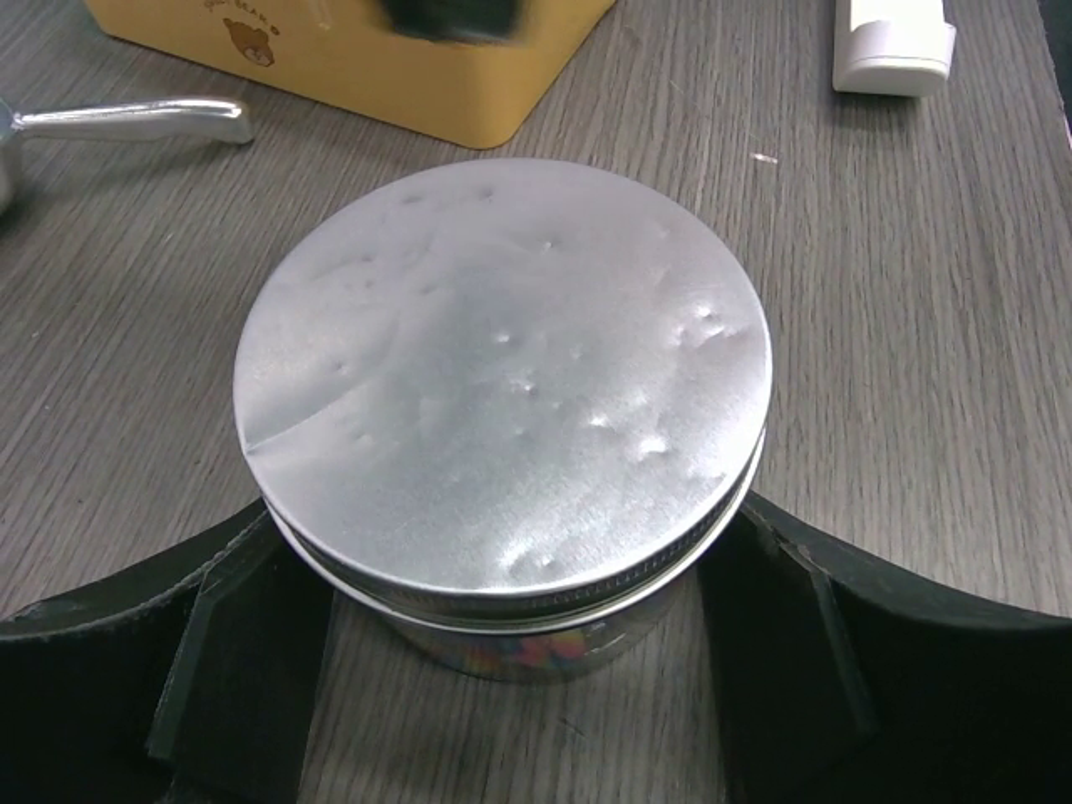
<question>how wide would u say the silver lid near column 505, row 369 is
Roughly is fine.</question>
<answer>About 77 millimeters</answer>
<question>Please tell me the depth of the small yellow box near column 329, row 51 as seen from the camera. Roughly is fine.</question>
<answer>About 212 millimeters</answer>
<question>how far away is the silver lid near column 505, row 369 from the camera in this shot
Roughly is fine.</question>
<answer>About 95 millimeters</answer>
